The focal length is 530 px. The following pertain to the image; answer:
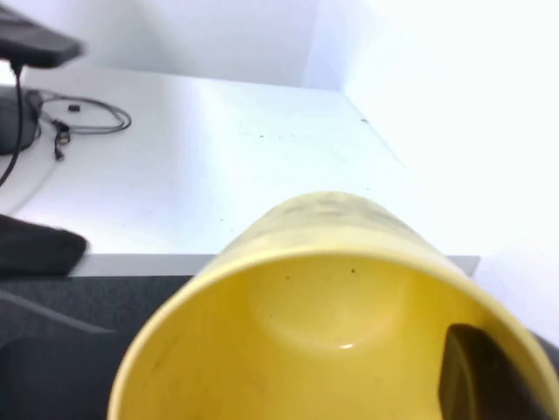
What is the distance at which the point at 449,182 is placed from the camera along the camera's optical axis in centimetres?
85.2

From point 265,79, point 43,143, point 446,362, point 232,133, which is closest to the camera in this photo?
point 446,362

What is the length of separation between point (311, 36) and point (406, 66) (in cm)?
43.5

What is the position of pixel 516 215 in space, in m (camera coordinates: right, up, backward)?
(0.327, 0.002, -0.715)

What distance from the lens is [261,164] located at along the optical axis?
2.958 ft

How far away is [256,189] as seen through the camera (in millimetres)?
837

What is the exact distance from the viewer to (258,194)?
0.826 meters

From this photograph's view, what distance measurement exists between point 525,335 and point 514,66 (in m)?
0.698

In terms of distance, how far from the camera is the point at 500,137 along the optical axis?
735mm

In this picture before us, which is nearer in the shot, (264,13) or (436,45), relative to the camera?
(436,45)

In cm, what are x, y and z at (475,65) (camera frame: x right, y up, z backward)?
(29.5, 22.2, -77.6)

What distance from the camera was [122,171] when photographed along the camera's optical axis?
2.674ft

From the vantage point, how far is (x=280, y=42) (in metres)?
1.305

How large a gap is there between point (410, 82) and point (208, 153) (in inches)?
14.94

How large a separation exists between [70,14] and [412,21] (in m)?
0.726

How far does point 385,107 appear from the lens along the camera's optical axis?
1.028 metres

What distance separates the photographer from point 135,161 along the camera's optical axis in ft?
2.775

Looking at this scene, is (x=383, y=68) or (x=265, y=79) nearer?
(x=383, y=68)

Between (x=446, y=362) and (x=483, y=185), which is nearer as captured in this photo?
(x=446, y=362)

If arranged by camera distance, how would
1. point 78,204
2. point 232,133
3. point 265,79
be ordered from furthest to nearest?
point 265,79 → point 232,133 → point 78,204

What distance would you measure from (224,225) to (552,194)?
42.4 cm

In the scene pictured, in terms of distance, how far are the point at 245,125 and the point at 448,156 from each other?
0.382m

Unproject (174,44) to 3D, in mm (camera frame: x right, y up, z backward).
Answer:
(-230, 402, -1234)
